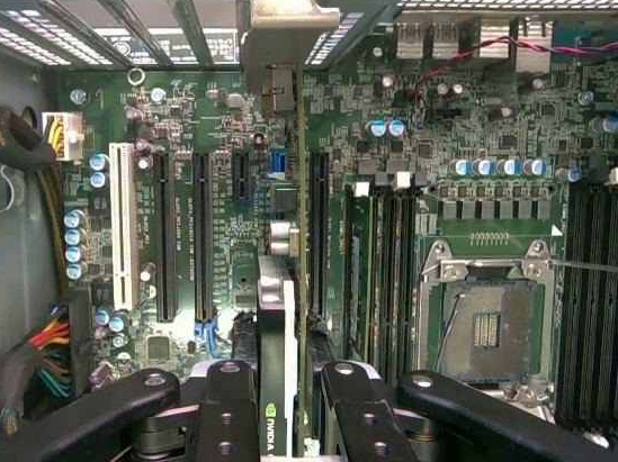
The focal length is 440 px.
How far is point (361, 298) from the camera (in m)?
0.24
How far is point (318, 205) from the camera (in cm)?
23.7
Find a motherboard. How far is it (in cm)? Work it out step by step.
Location: (431, 225)
Edge pixels: (68, 210), (566, 227)
Size in pixels = √((566 - 68)² + (227 - 210)²) = 498 px
True size ≈ 27.2 cm
Distance = focal length × true size / size in pixels = 440 × 27.2 / 498 = 24.0 cm
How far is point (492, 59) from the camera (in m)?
0.21
